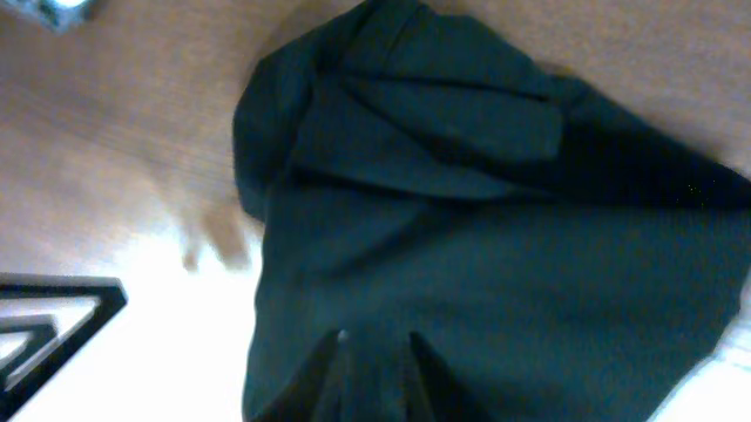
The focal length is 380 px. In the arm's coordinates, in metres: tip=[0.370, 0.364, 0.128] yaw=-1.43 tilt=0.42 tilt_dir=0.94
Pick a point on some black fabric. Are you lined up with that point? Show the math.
Black fabric: pixel (509, 238)
Where the gripper would land: (437, 248)
Error right in the picture: about 0.036 m
Error up in the picture: about 0.007 m
Picture right, in the arm's axes = (cos(yaw), sin(yaw)) = (cos(-1.43), sin(-1.43)) = (0.140, -0.990)
Picture up, in the arm's axes = (-sin(yaw), cos(yaw)) = (0.990, 0.140)
Move = error right * picture right + error up * picture up = 0.036 * (0.140, -0.990) + 0.007 * (0.990, 0.140) = (0.012, -0.035) m
Target = tip + move = (0.370, 0.364) + (0.012, -0.035) = (0.382, 0.329) m
Distance to move = sqrt(0.012^2 + (-0.035)^2) = 0.037 m
Lined up (within 0.02 m)? 0.037 >= 0.02, so no
